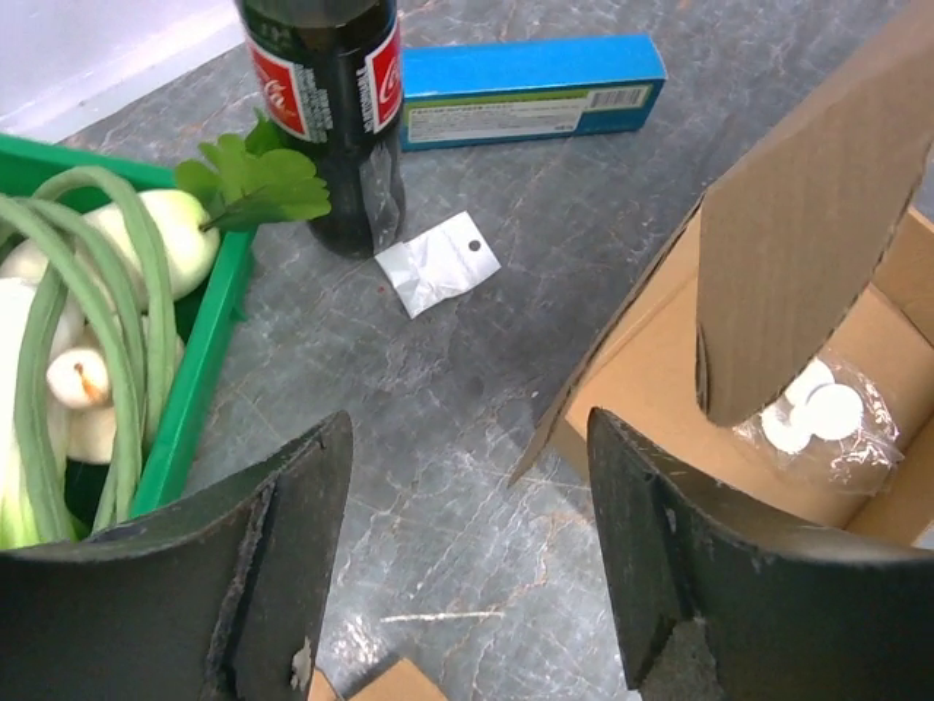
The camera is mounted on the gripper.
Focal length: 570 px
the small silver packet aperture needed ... 0.067 metres.
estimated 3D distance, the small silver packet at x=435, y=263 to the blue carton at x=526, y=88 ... 0.125 metres.
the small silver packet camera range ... 0.370 metres.
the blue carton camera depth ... 0.363 metres.
